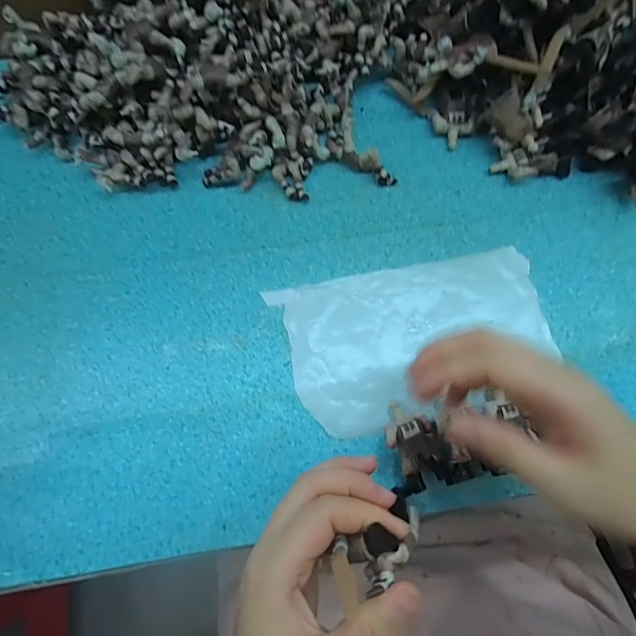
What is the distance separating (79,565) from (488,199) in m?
0.404

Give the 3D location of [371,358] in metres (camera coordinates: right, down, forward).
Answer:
(0.040, 0.030, 0.293)

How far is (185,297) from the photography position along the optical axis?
302mm

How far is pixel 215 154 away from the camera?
0.329 metres

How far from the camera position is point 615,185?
12.79 inches

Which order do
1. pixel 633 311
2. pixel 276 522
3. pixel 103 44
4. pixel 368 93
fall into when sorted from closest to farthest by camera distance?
pixel 276 522 < pixel 103 44 < pixel 633 311 < pixel 368 93

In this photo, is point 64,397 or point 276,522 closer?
point 276,522

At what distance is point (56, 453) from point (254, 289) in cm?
18.1

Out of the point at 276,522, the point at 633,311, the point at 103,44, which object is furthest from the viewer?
the point at 633,311

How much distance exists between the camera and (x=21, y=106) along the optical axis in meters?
0.298

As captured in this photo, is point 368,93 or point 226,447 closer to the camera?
point 226,447

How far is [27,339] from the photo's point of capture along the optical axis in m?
0.293

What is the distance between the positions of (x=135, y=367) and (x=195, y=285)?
0.248 ft

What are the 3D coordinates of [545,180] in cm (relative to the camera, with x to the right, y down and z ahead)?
(19.0, -11.5, 32.7)

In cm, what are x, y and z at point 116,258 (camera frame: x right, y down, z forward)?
(-15.8, -4.7, 30.6)

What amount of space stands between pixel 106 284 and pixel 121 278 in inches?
0.45

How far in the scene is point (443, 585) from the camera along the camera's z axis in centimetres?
33.1

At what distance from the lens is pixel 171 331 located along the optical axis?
0.297 m

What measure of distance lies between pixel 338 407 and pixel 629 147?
295mm

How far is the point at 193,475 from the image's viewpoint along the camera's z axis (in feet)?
0.906

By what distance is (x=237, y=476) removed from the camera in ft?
0.904

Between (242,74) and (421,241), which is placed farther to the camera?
(421,241)

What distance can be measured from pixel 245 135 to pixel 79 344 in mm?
202
